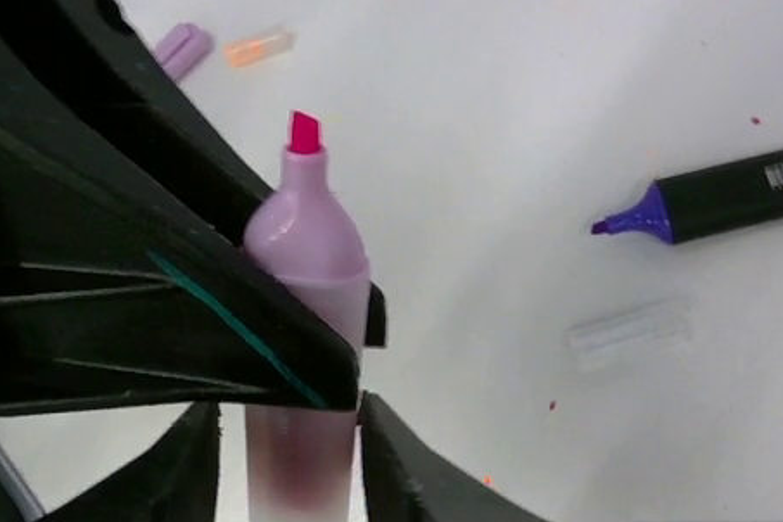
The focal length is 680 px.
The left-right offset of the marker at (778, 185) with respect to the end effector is 175mm to the right.
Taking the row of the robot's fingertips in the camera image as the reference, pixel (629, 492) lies below it.
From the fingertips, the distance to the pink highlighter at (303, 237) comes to 49mm.
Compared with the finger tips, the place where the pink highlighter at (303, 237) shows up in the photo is higher.
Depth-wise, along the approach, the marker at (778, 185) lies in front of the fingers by 110mm.
